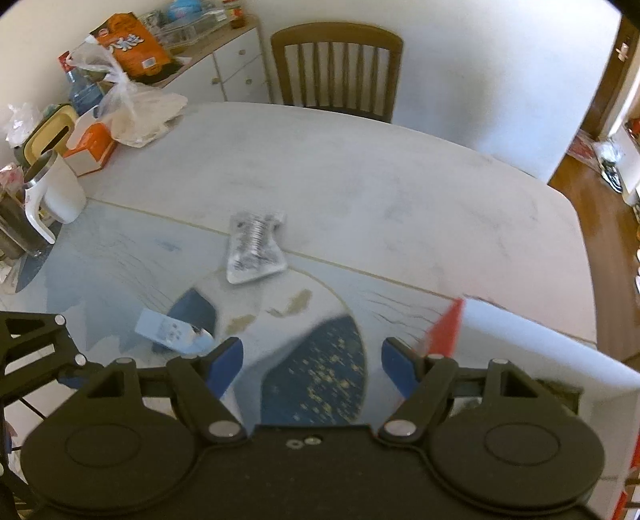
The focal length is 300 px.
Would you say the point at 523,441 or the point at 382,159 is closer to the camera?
the point at 523,441

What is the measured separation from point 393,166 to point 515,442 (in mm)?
444

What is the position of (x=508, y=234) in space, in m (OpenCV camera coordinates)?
(0.234, -0.049, 0.317)

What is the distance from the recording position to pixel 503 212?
33.4cm

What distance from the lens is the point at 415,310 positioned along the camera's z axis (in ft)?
0.997

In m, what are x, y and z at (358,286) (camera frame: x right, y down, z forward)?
(0.043, 0.014, 0.341)

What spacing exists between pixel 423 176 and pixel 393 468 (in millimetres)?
426

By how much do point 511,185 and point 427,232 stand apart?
0.528 ft

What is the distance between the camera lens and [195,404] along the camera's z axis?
0.063 m

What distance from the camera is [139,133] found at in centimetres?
48.7

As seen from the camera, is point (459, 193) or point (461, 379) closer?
point (461, 379)

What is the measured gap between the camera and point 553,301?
0.861 ft

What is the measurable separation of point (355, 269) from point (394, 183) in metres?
0.154

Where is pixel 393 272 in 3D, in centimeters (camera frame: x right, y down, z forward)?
(8.3, -0.2, 33.7)

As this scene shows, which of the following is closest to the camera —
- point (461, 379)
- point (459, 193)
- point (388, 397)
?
point (461, 379)

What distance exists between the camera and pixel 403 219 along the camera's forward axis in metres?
0.374

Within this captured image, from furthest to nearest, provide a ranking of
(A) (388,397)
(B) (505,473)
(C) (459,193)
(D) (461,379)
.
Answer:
(C) (459,193) → (A) (388,397) → (D) (461,379) → (B) (505,473)

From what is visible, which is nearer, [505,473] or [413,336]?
[505,473]

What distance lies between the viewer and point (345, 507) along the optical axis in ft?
0.116

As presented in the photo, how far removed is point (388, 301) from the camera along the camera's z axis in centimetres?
31.9

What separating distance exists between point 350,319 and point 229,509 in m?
0.290

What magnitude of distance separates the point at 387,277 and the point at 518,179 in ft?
0.862

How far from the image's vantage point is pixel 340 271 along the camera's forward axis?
0.359 meters
